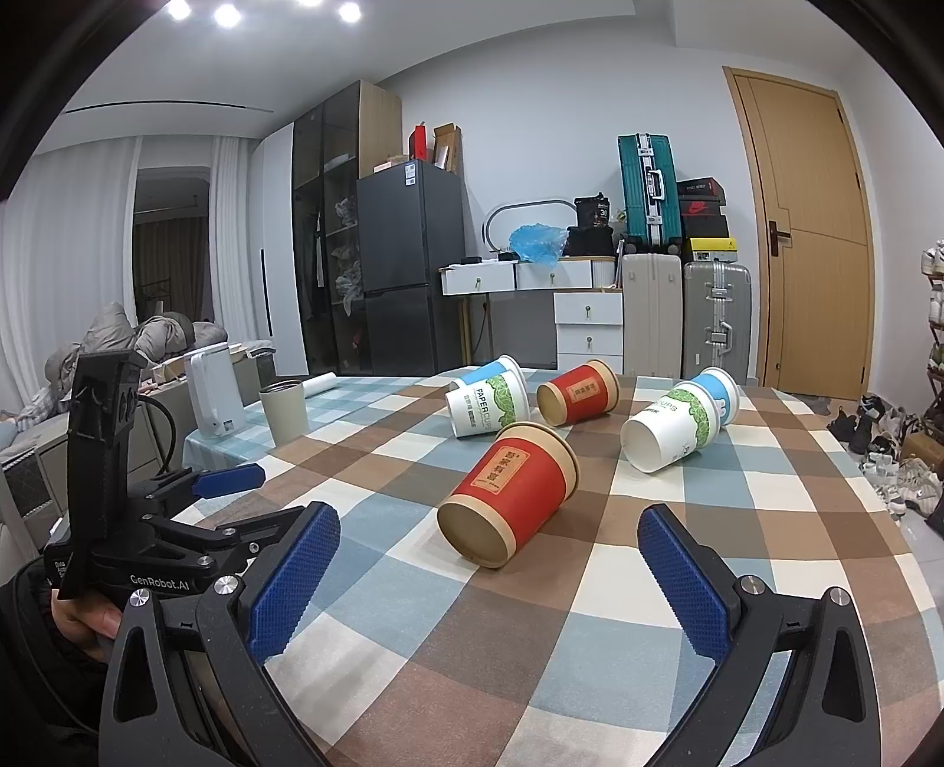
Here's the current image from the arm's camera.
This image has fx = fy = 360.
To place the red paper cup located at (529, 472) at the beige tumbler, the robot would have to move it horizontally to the left in the image.
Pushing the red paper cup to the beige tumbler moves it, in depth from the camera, farther
